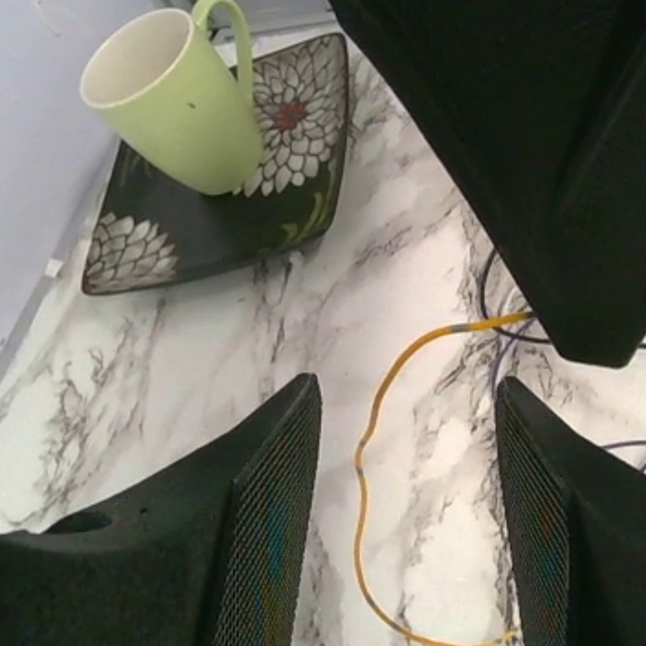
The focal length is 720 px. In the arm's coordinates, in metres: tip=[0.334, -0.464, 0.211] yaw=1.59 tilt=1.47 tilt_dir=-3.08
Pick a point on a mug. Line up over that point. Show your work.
Mug: at (193, 144)
Spot straight below the gripper: (567, 582)
Gap right in the picture ~ -0.192 m
Gap up in the picture ~ 0.264 m
Picture right, in the arm's axes = (cos(yaw), sin(yaw)) = (cos(1.59), sin(1.59)) = (-0.019, 1.000)
Picture up, in the arm's axes = (-sin(yaw), cos(yaw)) = (-1.000, -0.019)
Move = gap right * picture right + gap up * picture up = -0.192 * (-0.019, 1.000) + 0.264 * (-1.000, -0.019) = (-0.260, -0.197) m
New position = tip + move = (0.334, -0.464) + (-0.260, -0.197) = (0.074, -0.661) m
Distance to move = sqrt((-0.260)**2 + (-0.197)**2) = 0.326 m
Lined up to begin with (within 0.02 m)? 0.326 >= 0.02, so no
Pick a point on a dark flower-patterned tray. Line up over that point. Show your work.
Dark flower-patterned tray: at (162, 233)
Spot straight below the gripper: (567, 582)
Gap right in the picture ~ -0.252 m
Gap up in the picture ~ 0.248 m
Picture right, in the arm's axes = (cos(yaw), sin(yaw)) = (cos(1.59), sin(1.59)) = (-0.019, 1.000)
Picture up, in the arm's axes = (-sin(yaw), cos(yaw)) = (-1.000, -0.019)
Move = gap right * picture right + gap up * picture up = -0.252 * (-0.019, 1.000) + 0.248 * (-1.000, -0.019) = (-0.243, -0.257) m
New position = tip + move = (0.334, -0.464) + (-0.243, -0.257) = (0.091, -0.721) m
Distance to move = sqrt((-0.243)**2 + (-0.257)**2) = 0.354 m
Lined up to begin with (within 0.02 m)? 0.354 >= 0.02, so no
